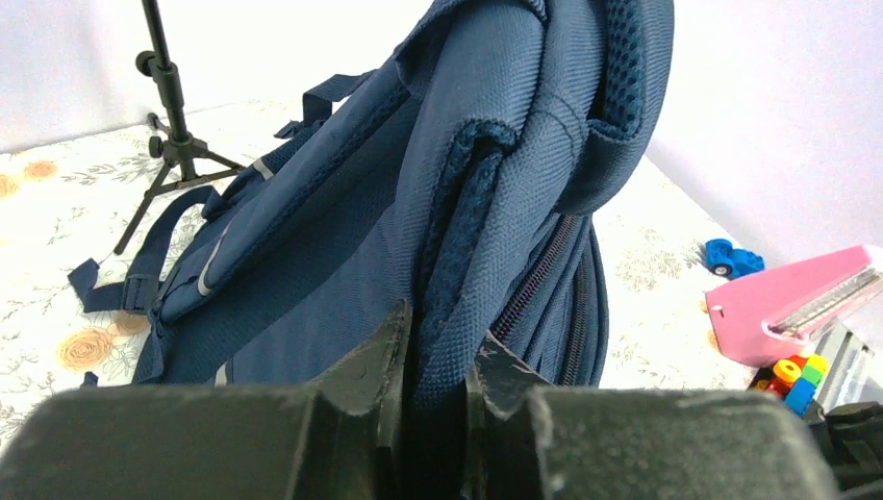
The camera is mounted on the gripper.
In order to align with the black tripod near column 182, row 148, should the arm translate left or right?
Left.

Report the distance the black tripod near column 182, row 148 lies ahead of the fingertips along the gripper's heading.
28.3 cm.

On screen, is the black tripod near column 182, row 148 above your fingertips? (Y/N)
Y.

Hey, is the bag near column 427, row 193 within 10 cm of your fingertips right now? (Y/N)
Y.

